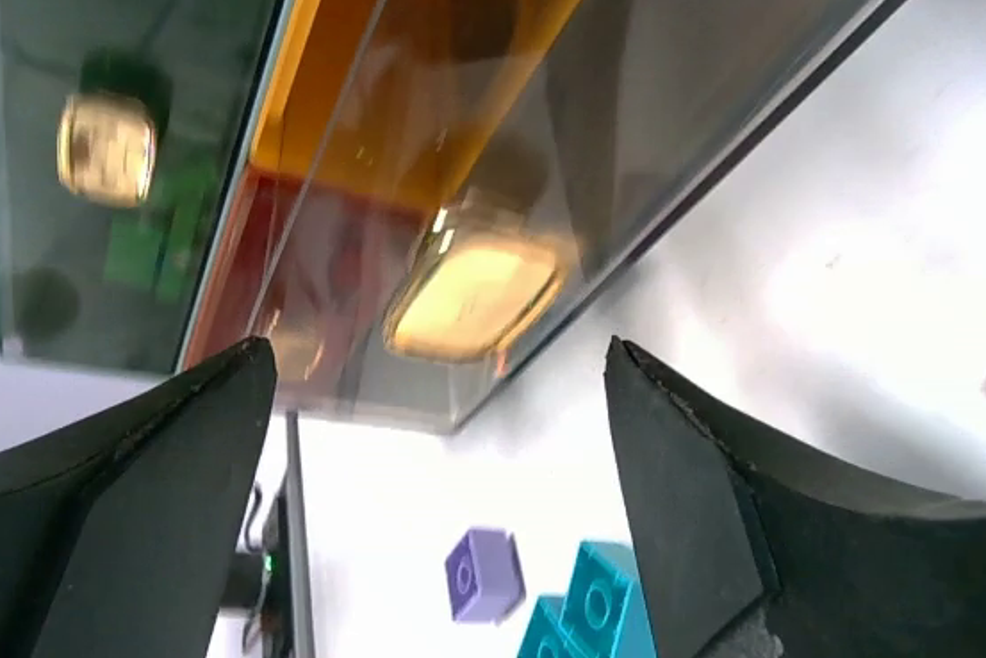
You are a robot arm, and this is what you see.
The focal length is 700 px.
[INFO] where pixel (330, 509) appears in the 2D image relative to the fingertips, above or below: below
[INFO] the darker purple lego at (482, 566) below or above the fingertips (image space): below
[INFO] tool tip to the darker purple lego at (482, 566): 8 in
